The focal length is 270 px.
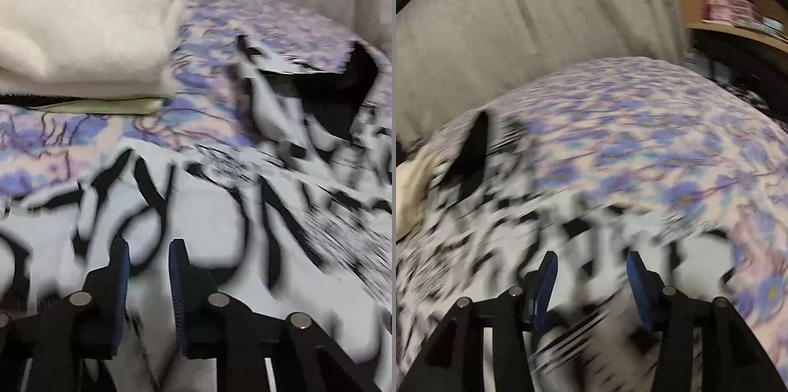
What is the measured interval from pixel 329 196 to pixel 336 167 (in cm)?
7.1

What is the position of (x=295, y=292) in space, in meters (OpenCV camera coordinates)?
(0.071, 0.066, 0.171)

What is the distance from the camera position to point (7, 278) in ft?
0.41

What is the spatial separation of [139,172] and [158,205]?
0.03 meters

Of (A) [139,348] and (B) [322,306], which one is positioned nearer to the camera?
(A) [139,348]

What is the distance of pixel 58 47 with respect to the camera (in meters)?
0.21

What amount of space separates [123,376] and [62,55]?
0.883 ft

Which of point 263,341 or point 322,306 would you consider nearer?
point 263,341

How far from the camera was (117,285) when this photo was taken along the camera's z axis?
8.7cm

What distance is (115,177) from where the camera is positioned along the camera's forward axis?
0.636ft

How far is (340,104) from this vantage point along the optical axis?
13.05 inches

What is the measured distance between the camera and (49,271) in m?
0.14

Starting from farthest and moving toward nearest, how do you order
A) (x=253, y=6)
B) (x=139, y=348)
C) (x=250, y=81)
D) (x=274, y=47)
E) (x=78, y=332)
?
(x=253, y=6) → (x=274, y=47) → (x=250, y=81) → (x=139, y=348) → (x=78, y=332)

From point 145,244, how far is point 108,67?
0.16 meters

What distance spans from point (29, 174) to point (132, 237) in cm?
11.2

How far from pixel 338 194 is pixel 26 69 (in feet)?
1.09

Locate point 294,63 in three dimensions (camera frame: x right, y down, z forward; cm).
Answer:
(13.8, -16.9, 31.3)

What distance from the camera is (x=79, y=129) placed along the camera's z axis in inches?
9.59

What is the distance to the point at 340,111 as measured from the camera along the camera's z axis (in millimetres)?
327

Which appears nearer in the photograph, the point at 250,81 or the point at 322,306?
the point at 322,306

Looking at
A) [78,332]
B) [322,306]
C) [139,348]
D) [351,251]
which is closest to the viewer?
[78,332]

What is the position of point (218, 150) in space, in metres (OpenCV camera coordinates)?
(0.021, -0.041, 0.243)

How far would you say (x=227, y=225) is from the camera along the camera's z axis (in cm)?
19.3
